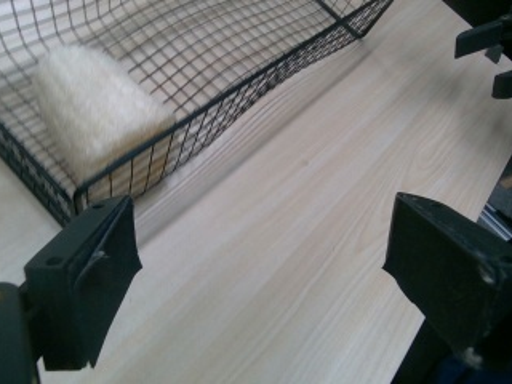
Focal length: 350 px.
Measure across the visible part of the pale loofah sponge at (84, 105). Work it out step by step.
True size ≈ 5.3 cm
Opposite edges: (49, 128), (128, 77)
Size in the image = √((128 - 49)² + (128 - 77)²) = 94 px
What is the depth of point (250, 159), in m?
0.28
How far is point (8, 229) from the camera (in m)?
0.20
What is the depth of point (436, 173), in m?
0.33
